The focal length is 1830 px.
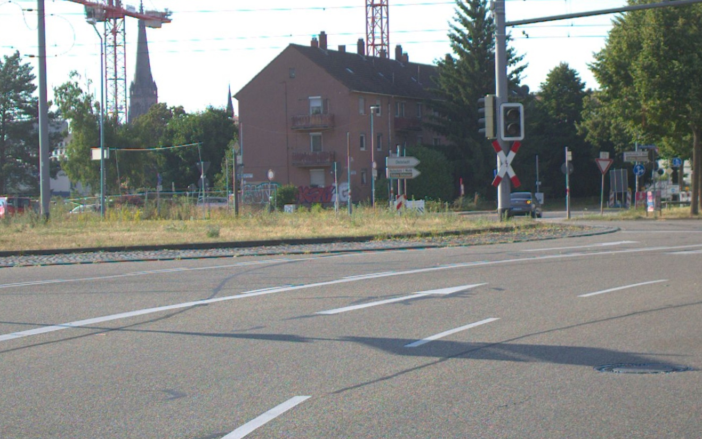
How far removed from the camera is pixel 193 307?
2110cm

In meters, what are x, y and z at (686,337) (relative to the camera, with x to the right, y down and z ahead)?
(3.12, 1.09, 17.06)

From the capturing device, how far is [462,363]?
1496cm

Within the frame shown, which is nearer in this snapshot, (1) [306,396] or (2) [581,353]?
(1) [306,396]

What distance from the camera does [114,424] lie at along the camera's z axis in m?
11.5

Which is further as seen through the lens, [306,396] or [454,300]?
[454,300]

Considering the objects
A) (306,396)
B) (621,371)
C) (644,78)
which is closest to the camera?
(306,396)

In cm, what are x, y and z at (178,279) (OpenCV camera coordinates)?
(-244, 84, 2576)

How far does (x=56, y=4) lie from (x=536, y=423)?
51767 mm

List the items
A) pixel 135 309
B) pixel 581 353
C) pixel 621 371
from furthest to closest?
pixel 135 309 → pixel 581 353 → pixel 621 371

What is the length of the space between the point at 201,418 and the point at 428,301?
9.93m

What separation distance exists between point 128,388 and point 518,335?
5276 millimetres

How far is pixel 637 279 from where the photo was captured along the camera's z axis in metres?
24.7

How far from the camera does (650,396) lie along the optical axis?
42.1ft

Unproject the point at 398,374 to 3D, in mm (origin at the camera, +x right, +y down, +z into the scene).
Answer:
(381, 1220, 14526)

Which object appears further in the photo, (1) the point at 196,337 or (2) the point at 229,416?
(1) the point at 196,337

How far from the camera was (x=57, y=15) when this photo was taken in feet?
201

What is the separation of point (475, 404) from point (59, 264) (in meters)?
18.4

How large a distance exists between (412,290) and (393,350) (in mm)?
7163

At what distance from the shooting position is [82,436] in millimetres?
10861

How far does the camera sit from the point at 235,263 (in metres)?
29.6

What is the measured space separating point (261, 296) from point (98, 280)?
3825 mm

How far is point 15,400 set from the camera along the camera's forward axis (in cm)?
1281
